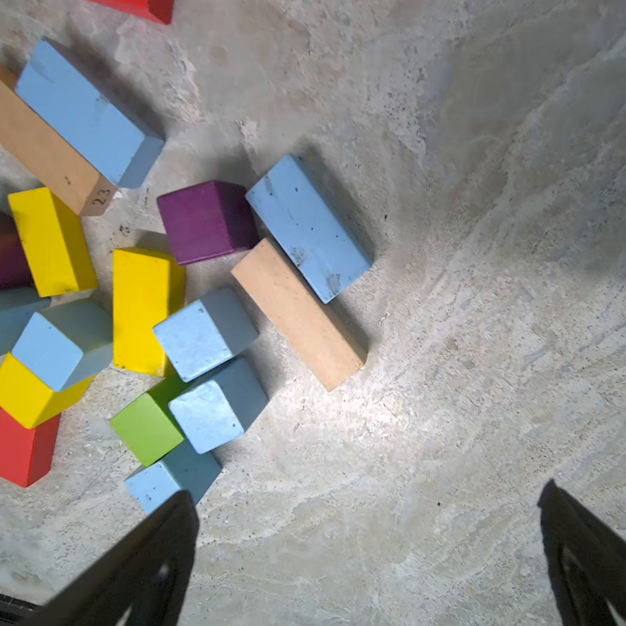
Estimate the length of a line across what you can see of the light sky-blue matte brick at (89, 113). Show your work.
Physical size ≈ 3.1 cm
Endpoints: (66, 139), (111, 91)
Size in pixels = √((111 - 66)² + (139 - 91)²) = 66 px
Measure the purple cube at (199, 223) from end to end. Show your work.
Physical size ≈ 3.8 cm
Endpoints: (166, 233), (250, 209)
Size in pixels = √((250 - 166)² + (233 - 209)²) = 87 px
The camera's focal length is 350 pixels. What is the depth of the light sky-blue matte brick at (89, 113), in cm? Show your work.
Distance = focal length · physical size / size in pixels = 350 · 3.1 / 66 = 16.4 cm
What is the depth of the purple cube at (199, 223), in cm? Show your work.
Distance = focal length · physical size / size in pixels = 350 · 3.8 / 87 = 15.3 cm
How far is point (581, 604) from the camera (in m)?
0.079
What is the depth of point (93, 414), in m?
0.216
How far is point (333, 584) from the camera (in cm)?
22.5
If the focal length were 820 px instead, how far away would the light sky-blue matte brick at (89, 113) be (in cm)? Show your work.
Distance = focal length · physical size / size in pixels = 820 · 3.1 / 66 = 38.5 cm
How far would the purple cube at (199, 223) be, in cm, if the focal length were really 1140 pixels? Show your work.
Distance = focal length · physical size / size in pixels = 1140 · 3.8 / 87 = 49.8 cm
